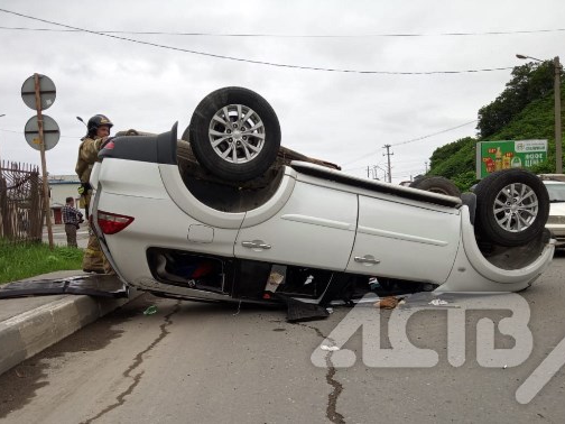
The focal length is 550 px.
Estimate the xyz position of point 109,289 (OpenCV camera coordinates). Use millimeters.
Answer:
(-1708, 769, 5473)

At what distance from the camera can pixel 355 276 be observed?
5.20 meters

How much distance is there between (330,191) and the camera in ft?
16.4

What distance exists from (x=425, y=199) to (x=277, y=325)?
1887mm

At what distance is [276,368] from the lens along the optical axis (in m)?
3.61

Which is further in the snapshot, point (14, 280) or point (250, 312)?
point (14, 280)

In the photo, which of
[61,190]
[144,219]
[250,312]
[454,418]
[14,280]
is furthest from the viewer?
[61,190]

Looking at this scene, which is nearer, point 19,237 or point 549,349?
point 549,349

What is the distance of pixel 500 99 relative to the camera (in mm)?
59062

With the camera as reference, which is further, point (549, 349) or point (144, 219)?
point (144, 219)

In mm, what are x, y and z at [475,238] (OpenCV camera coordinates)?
(1969, 268, 5555)

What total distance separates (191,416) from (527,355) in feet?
7.40

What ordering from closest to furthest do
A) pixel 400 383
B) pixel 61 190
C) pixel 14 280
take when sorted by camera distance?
1. pixel 400 383
2. pixel 14 280
3. pixel 61 190

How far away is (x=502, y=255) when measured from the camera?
5687 millimetres

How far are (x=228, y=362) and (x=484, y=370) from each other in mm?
1676

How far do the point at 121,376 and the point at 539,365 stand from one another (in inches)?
105

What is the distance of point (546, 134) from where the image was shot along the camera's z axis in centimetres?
4492

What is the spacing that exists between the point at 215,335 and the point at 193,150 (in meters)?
1.54

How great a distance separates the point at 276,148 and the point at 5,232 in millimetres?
6726

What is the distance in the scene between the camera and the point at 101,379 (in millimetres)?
3563

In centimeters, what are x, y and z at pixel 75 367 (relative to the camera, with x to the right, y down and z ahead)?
(-145, 109, 389)

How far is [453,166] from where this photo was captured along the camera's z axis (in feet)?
197

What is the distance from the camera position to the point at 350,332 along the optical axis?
4.45 metres
